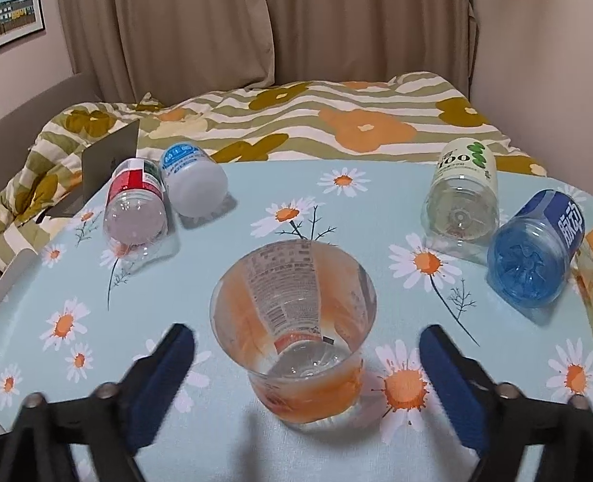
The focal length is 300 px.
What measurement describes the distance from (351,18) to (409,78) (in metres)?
0.412

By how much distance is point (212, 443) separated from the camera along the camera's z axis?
0.449 ft

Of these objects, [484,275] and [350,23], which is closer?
[484,275]

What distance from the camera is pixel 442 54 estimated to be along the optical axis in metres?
1.130

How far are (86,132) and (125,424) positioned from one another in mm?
1308

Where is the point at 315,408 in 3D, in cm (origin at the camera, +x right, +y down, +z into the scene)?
(0.8, 7.3, 11.4)

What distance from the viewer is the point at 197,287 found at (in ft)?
0.742

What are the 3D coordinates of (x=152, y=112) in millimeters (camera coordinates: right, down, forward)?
(-764, -683, 1335)

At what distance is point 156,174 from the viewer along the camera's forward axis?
0.972 ft

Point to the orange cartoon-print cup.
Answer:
(299, 334)

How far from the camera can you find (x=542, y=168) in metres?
0.410

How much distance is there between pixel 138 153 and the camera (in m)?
0.927

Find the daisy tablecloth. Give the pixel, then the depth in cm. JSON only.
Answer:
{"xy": [217, 449], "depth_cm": 13.4}

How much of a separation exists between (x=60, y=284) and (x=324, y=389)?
304 mm

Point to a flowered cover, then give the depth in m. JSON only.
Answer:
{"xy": [304, 122], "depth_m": 0.809}

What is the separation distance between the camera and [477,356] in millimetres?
154

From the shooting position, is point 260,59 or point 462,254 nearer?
point 462,254

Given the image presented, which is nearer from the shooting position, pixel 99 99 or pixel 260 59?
pixel 260 59

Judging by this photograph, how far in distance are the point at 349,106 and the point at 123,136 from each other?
749 mm

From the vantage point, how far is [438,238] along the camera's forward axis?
9.13 inches
